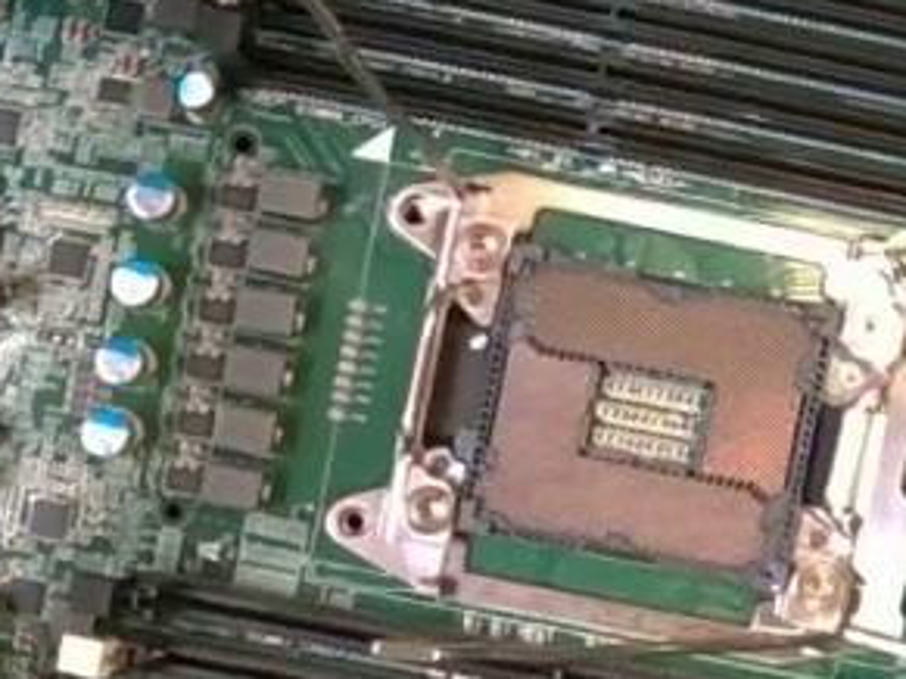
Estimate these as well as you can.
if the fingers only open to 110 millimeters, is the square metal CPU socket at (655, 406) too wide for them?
no
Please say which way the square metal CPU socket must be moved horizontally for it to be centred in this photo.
left
